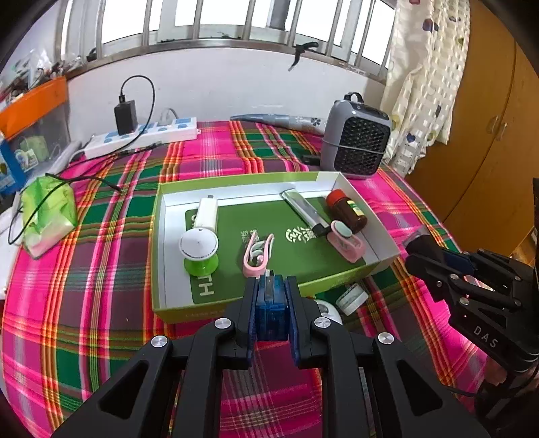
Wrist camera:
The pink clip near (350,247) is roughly 2.5 cm across.
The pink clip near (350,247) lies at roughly 20.7 cm from the camera.
